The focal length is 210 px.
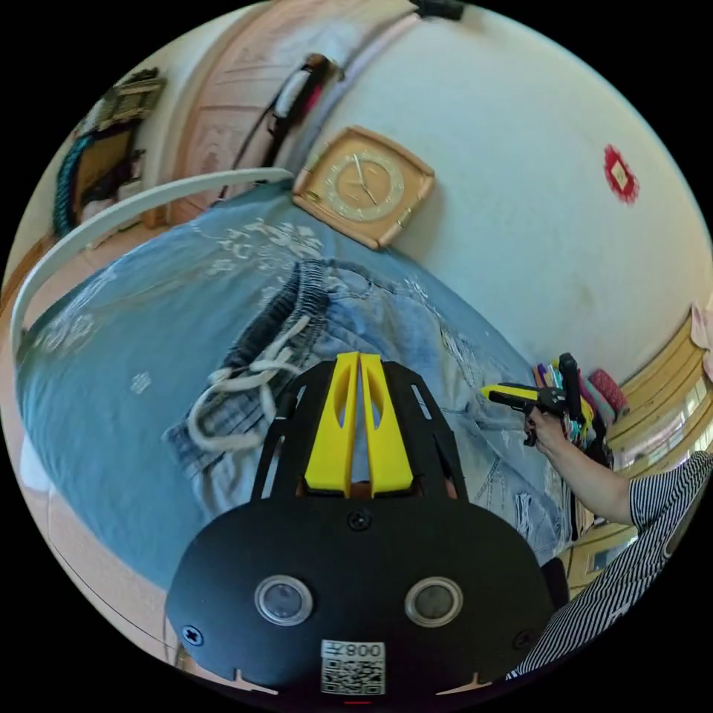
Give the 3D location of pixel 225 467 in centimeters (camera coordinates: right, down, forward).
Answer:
(-12.4, 9.6, 15.4)

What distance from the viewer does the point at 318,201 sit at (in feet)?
1.72

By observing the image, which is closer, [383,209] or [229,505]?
[229,505]

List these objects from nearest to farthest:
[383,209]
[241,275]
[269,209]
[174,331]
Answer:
1. [174,331]
2. [241,275]
3. [269,209]
4. [383,209]

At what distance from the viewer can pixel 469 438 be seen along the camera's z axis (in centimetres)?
33.8

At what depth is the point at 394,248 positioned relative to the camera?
68.8 centimetres

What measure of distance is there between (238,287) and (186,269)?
0.327 feet

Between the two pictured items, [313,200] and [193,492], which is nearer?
[193,492]

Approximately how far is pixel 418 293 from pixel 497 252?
41.0 centimetres

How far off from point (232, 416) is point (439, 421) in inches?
7.20

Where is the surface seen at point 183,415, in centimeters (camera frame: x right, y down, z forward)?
(-18.0, 5.4, 16.3)

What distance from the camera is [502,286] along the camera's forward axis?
2.310 ft

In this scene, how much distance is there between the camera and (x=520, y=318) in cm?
77.7

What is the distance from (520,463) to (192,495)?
2.210 feet

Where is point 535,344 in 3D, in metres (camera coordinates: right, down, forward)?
(0.907, -0.093, 0.843)

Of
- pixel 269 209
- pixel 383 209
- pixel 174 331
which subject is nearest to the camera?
pixel 174 331

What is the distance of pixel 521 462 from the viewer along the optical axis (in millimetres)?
430

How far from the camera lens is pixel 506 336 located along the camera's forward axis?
0.86 metres

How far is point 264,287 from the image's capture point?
30.7 cm

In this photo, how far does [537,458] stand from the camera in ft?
1.60

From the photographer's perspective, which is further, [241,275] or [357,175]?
[357,175]

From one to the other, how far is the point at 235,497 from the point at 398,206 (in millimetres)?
758
